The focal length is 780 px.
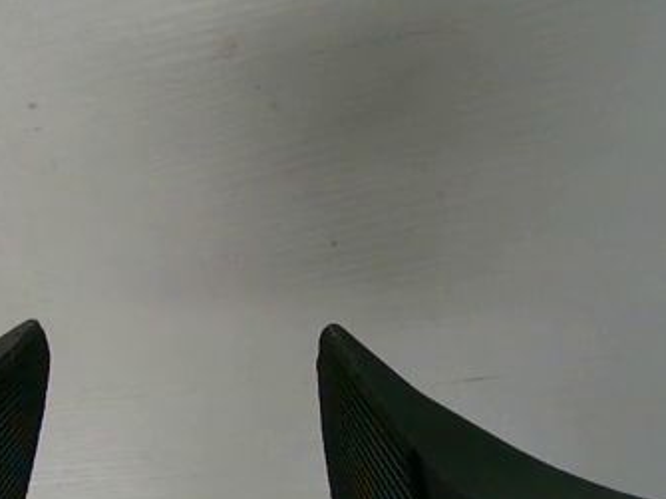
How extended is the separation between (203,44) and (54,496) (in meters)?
0.23

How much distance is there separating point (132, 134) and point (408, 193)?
3.43 inches

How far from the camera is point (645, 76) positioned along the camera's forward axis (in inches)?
8.77

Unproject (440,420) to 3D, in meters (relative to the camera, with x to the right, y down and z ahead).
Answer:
(0.013, 0.021, 0.100)

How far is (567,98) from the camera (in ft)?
0.74

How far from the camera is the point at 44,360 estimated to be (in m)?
0.14

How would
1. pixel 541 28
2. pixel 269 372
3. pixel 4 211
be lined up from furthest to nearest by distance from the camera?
pixel 269 372 > pixel 4 211 > pixel 541 28

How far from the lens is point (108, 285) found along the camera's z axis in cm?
27.1

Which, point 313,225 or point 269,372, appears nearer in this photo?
point 313,225

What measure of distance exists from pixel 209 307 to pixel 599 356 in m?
0.14

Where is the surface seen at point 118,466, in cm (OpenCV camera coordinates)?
(-9.4, 9.5, 33.0)

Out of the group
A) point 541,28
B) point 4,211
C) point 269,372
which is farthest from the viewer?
point 269,372

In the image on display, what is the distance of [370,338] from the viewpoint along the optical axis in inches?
11.09

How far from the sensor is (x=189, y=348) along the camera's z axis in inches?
11.32

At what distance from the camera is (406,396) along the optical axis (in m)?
0.11

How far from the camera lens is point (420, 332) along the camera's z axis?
0.28 m

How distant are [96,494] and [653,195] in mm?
258

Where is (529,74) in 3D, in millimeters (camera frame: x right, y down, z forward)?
(53, -48, 223)

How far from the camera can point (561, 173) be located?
0.790ft

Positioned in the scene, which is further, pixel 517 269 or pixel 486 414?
pixel 486 414

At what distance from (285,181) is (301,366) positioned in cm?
8.0

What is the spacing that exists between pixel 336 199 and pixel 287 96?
3.8 centimetres

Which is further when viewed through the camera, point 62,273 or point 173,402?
point 173,402
